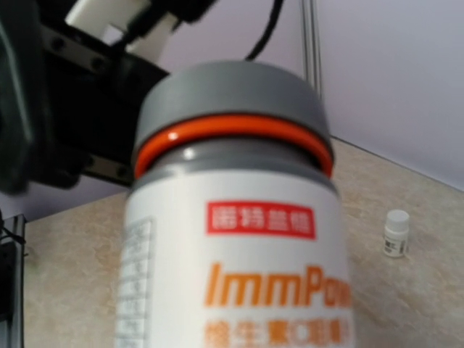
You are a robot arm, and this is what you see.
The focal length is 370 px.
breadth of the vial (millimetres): 32
